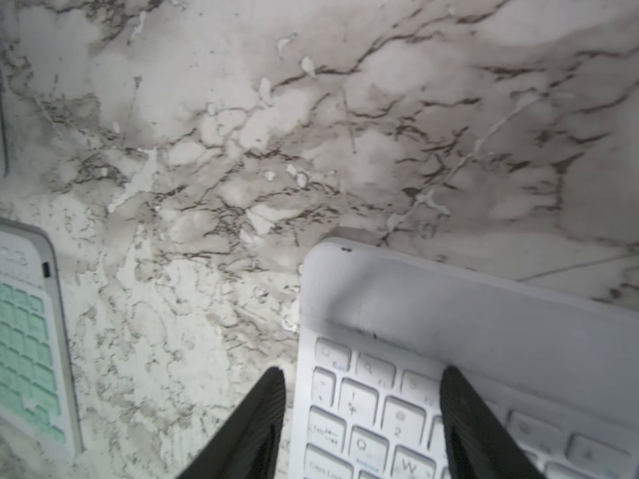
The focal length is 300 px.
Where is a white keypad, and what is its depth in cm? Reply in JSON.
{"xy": [401, 416], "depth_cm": 10.6}
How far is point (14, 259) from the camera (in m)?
0.183
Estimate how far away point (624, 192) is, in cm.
7.6
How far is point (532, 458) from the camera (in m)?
0.092
